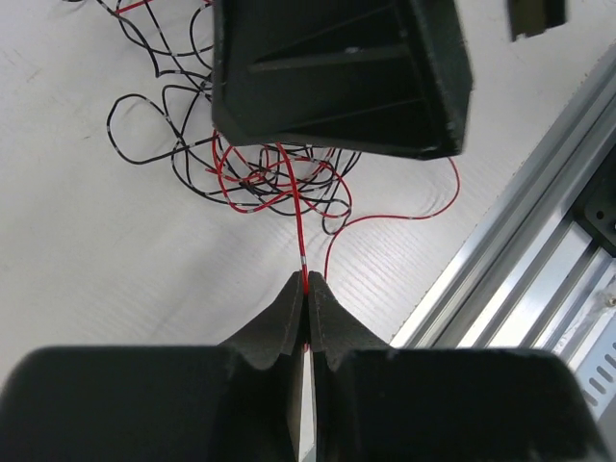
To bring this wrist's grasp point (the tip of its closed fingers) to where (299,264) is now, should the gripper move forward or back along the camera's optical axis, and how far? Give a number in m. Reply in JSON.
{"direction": "forward", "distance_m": 0.088}

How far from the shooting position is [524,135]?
26.1 centimetres

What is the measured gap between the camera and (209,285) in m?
0.230

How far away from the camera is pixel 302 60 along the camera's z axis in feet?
0.266

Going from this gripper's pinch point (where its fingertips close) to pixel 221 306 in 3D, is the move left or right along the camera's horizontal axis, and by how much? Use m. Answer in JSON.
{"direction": "left", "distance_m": 0.045}

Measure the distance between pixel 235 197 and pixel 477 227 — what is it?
168 millimetres

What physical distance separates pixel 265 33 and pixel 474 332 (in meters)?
0.246

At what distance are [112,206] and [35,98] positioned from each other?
73mm

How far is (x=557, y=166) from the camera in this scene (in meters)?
0.268

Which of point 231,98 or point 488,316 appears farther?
point 488,316

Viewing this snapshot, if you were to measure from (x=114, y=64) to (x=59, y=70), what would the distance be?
30 mm

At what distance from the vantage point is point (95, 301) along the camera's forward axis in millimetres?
221

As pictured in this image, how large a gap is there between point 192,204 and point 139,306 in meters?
0.069

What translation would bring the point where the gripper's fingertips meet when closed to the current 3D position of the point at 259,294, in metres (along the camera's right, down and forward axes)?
(-0.022, 0.018, 0.085)

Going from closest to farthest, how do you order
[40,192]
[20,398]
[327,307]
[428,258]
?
[20,398] < [327,307] < [40,192] < [428,258]

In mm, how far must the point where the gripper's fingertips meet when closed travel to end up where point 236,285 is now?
91

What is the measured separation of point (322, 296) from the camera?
0.111 meters

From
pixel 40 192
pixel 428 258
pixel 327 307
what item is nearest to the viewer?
pixel 327 307

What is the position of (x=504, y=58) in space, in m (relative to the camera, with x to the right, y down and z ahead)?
(0.148, -0.128, 0.258)

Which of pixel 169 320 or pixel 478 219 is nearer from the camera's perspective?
pixel 169 320

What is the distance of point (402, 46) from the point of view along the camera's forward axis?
0.068 metres

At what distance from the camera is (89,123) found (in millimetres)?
219

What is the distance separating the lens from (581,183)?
0.267 meters

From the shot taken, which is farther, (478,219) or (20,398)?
(478,219)

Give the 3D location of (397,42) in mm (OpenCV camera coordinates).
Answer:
(18, -36, 68)

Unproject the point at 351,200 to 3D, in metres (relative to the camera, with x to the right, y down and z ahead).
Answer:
(0.035, -0.024, 0.242)

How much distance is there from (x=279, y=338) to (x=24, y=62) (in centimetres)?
23.4
